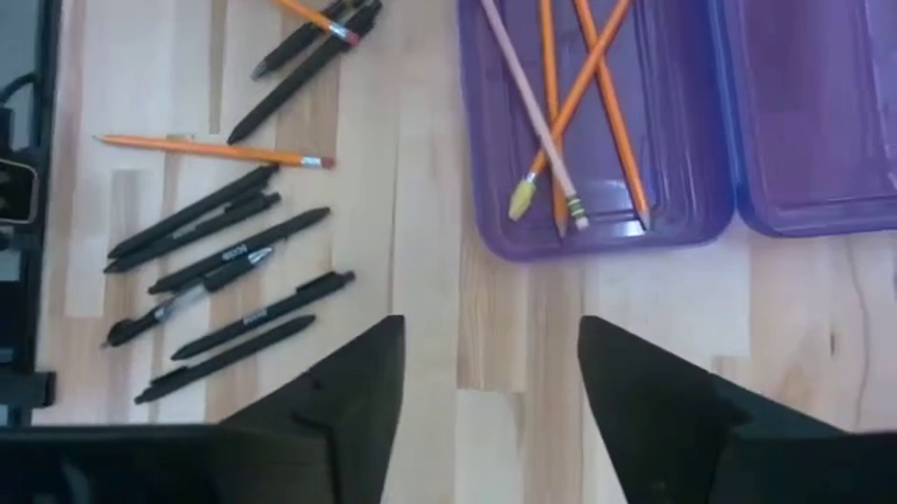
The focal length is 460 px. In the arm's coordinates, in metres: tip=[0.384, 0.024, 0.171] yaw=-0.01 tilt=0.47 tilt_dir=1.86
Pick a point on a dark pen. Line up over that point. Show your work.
Dark pen: at (129, 328)
Going straight down, the gripper lands at: (509, 309)
Error right in the picture: about -0.268 m
Error up in the picture: about -0.017 m
Picture right, in the arm's axes = (cos(yaw), sin(yaw)) = (cos(-0.01), sin(-0.01)) = (1.000, -0.010)
Picture up, in the arm's axes = (-sin(yaw), cos(yaw)) = (0.010, 1.000)
Move = error right * picture right + error up * picture up = -0.268 * (1.000, -0.010) + (-0.017) * (0.010, 1.000) = (-0.268, -0.014) m
Target = tip + move = (0.384, 0.024) + (-0.268, -0.014) = (0.116, 0.010) m
Distance to move = sqrt((-0.268)^2 + (-0.014)^2) = 0.268 m
Lined up before the move (within 0.02 m)? 0.268 >= 0.02, so no
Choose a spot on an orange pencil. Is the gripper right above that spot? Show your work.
Orange pencil: at (160, 144)
Going straight down, the gripper lands at: (509, 309)
Error right in the picture: about -0.252 m
Error up in the picture: about 0.116 m
Picture right, in the arm's axes = (cos(yaw), sin(yaw)) = (cos(-0.01), sin(-0.01)) = (1.000, -0.010)
Picture up, in the arm's axes = (-sin(yaw), cos(yaw)) = (0.010, 1.000)
Move = error right * picture right + error up * picture up = -0.252 * (1.000, -0.010) + 0.116 * (0.010, 1.000) = (-0.251, 0.119) m
Target = tip + move = (0.384, 0.024) + (-0.251, 0.119) = (0.133, 0.143) m
Distance to move = sqrt((-0.251)^2 + 0.119^2) = 0.278 m
Lined up (within 0.02 m)? 0.278 >= 0.02, so no
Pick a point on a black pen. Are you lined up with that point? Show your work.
Black pen: at (185, 375)
Going straight down, the gripper lands at: (509, 309)
Error right in the picture: about -0.224 m
Error up in the picture: about -0.048 m
Picture right, in the arm's axes = (cos(yaw), sin(yaw)) = (cos(-0.01), sin(-0.01)) = (1.000, -0.010)
Picture up, in the arm's axes = (-sin(yaw), cos(yaw)) = (0.010, 1.000)
Move = error right * picture right + error up * picture up = -0.224 * (1.000, -0.010) + (-0.048) * (0.010, 1.000) = (-0.224, -0.046) m
Target = tip + move = (0.384, 0.024) + (-0.224, -0.046) = (0.160, -0.022) m
Distance to move = sqrt((-0.224)^2 + (-0.046)^2) = 0.229 m
Lined up (within 0.02 m)? 0.229 >= 0.02, so no
